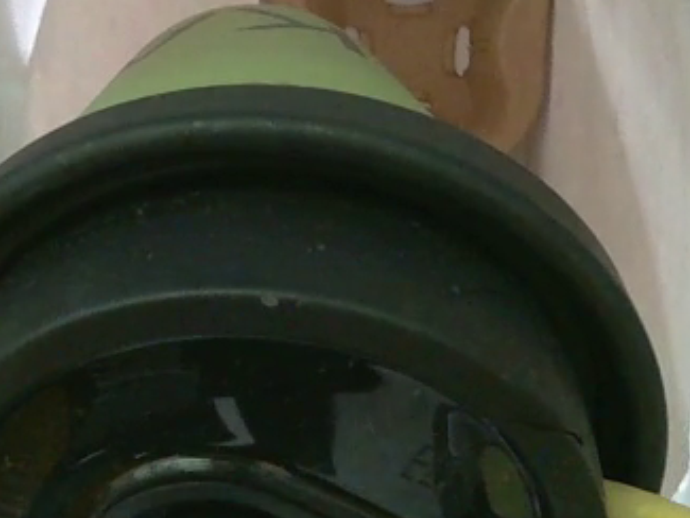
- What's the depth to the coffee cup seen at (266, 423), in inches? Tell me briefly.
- 2.8 inches.
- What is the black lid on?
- Cup
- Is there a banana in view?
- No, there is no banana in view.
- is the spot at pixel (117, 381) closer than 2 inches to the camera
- No.
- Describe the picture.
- A close-up from above shows a glossy and matte black lid on a light green cup, with a brown object with slots behind it on a pale surface.
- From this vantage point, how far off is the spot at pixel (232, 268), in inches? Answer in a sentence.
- It's about 2.5 inches away.
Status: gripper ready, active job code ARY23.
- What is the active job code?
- The active job code is ARY23.
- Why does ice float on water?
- Ice floats because it is less dense than liquid water.
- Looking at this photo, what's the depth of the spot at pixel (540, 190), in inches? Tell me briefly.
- Approximately 3.2 inches.
